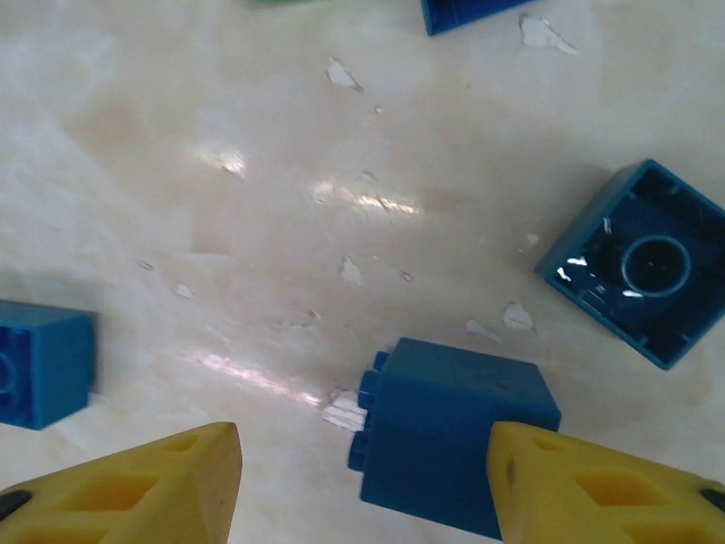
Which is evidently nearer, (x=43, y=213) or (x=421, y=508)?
(x=421, y=508)

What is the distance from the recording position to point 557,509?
63mm

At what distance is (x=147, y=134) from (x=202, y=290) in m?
0.05

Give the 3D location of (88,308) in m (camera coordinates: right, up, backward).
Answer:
(-0.093, -0.011, -0.150)

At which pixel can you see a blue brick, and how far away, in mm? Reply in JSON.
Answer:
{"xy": [453, 442], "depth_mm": 96}

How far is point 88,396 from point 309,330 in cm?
8.6

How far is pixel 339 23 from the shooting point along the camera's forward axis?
0.399ft

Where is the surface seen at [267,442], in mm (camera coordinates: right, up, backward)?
(-30, -52, -140)

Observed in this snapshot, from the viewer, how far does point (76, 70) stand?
14.1 centimetres

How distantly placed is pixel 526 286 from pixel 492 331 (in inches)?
0.60

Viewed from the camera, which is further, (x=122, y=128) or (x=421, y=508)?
(x=122, y=128)

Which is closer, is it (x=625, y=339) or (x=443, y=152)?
(x=625, y=339)

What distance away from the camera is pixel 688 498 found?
0.06 meters

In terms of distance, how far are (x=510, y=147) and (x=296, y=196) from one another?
2.37 inches

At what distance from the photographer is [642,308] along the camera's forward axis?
0.340 feet

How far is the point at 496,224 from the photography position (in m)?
0.12

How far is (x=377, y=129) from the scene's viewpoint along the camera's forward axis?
0.12 metres

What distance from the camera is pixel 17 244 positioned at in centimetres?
15.4
